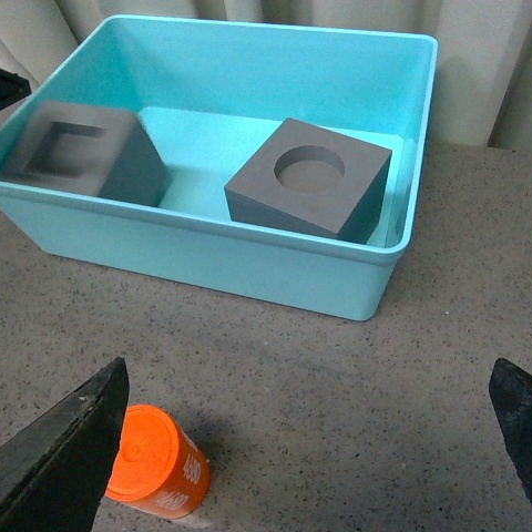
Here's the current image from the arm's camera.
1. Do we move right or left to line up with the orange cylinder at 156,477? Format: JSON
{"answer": "left"}
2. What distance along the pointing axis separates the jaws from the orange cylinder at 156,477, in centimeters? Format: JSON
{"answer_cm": 5.4}
